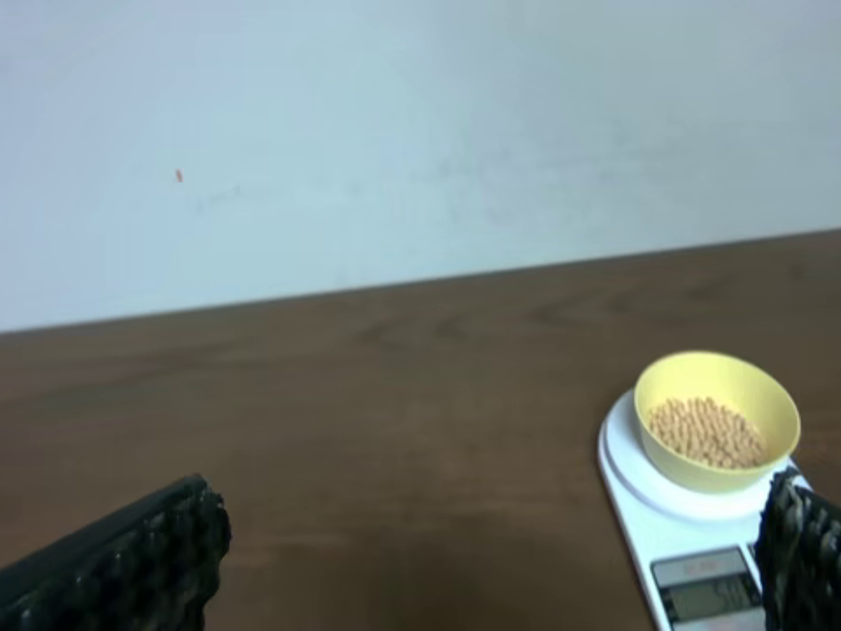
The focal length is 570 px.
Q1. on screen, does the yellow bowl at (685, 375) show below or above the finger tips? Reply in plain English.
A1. In the image, the yellow bowl at (685, 375) is above the finger tips.

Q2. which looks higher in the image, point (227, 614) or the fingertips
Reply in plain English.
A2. In the image, the fingertips appear higher than point (227, 614).

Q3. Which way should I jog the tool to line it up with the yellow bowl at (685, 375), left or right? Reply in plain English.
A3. With respect to the fingers, the yellow bowl at (685, 375) is located on the right.

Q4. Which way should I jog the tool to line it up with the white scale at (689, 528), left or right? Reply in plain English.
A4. With respect to the fingers, the white scale at (689, 528) is located on the right.

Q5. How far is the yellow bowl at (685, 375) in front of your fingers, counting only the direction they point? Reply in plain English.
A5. For the fingertips to be even with the yellow bowl at (685, 375), the arm must advance 33.7 cm.

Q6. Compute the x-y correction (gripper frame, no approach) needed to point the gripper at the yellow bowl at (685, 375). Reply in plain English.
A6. Aligning the claw with the yellow bowl at (685, 375) in the tool frame takes 15.8 cm to the right and 18.4 cm down.

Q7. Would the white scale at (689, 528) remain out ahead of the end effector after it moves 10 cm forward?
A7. yes

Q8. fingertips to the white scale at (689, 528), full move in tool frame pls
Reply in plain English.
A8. The fingertips will meet the white scale at (689, 528) after a gripper-frame move of 14.0 cm to the right, 25.0 cm down and 23.3 cm forward.

